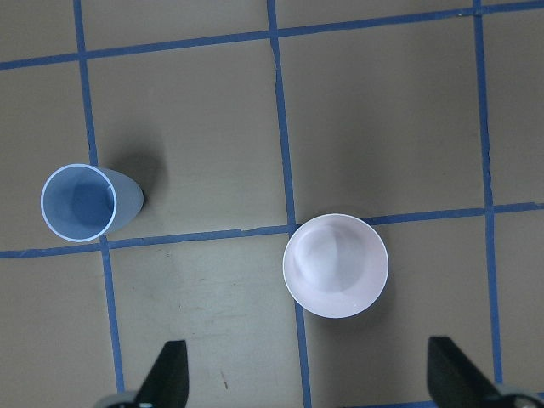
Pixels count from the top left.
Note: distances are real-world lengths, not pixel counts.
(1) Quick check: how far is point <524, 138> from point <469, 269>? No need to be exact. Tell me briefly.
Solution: Close to 169 millimeters.
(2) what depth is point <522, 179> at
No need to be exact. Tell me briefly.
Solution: Its depth is about 471 millimeters.
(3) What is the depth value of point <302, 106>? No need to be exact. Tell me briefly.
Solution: Roughly 479 millimeters.
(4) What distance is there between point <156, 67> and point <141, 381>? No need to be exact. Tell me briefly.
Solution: I'd say 398 millimeters.
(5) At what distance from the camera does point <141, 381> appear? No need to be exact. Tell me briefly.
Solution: Roughly 509 millimeters from the viewpoint.
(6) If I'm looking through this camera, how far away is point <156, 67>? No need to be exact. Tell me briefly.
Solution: It's about 484 millimeters away.
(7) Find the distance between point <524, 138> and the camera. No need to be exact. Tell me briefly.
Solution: Depth: 468 millimeters.
